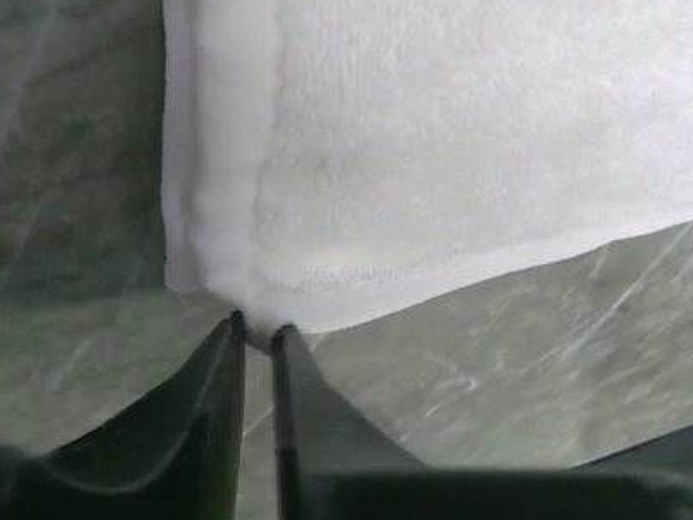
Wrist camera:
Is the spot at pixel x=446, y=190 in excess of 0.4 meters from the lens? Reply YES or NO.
NO

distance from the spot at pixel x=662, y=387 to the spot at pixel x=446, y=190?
0.263 meters

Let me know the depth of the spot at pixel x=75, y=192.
0.127 meters

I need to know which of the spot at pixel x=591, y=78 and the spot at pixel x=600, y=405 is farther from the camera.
the spot at pixel x=600, y=405

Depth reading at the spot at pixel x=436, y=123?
0.153 meters

